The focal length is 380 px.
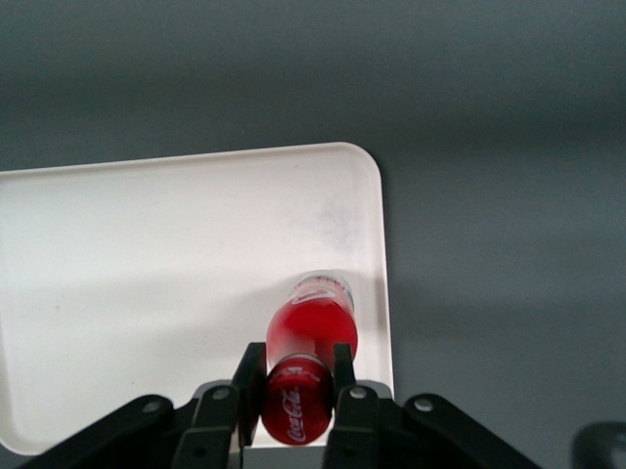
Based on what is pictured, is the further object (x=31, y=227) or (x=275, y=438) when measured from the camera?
(x=31, y=227)

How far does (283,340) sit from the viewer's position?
183 mm

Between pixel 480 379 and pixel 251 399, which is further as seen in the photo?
pixel 480 379

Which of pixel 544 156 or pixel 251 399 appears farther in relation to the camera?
pixel 544 156

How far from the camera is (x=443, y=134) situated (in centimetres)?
32.0

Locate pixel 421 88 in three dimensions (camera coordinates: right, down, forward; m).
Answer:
(0.088, -0.125, 0.319)

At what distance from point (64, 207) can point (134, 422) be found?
1.051 feet

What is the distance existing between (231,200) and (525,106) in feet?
0.87

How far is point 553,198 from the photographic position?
1.045ft

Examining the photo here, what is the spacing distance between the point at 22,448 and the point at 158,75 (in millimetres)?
381

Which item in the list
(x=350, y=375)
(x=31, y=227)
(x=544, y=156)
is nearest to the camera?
(x=350, y=375)

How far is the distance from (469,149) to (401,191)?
67mm

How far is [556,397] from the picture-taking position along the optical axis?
33.1 cm

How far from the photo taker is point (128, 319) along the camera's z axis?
349 millimetres

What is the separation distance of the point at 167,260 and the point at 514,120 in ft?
1.07

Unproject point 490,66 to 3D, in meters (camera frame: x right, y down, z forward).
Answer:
(0.145, -0.141, 0.314)

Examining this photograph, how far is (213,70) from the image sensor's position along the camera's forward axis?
1.075 feet

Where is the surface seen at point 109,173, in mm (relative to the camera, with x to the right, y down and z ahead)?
(-189, -56, 339)

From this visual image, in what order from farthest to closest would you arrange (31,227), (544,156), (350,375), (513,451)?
1. (31,227)
2. (544,156)
3. (350,375)
4. (513,451)

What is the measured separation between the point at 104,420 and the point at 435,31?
0.35 m

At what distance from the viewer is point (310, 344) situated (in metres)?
0.18

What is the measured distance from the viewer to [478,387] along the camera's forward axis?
33.4 cm

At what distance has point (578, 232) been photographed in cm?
31.9
